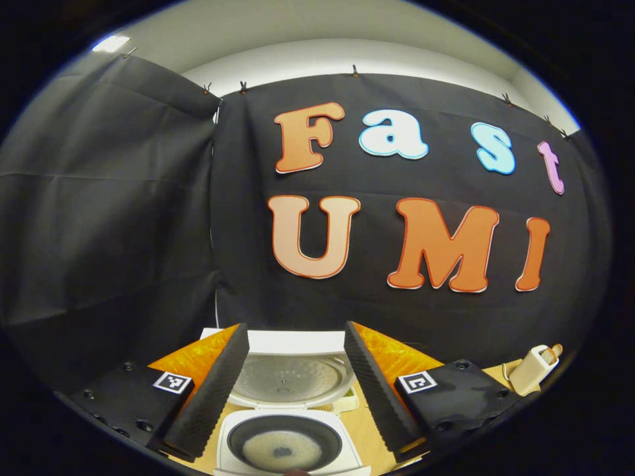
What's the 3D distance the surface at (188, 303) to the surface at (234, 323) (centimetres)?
About 27.3 centimetres
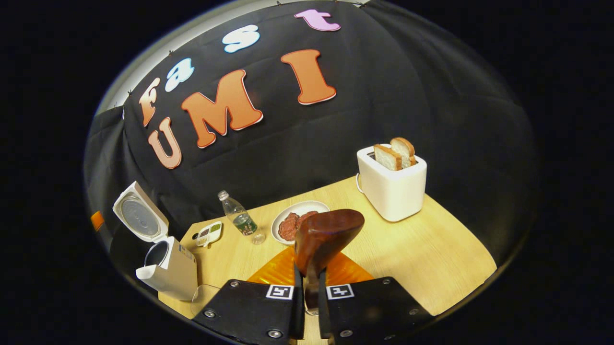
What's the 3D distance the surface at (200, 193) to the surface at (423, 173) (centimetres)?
About 94.5 centimetres
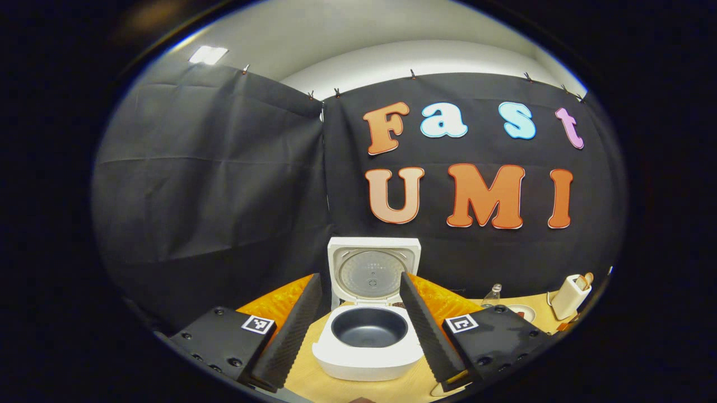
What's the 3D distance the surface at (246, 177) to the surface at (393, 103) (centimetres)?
About 87.1 centimetres
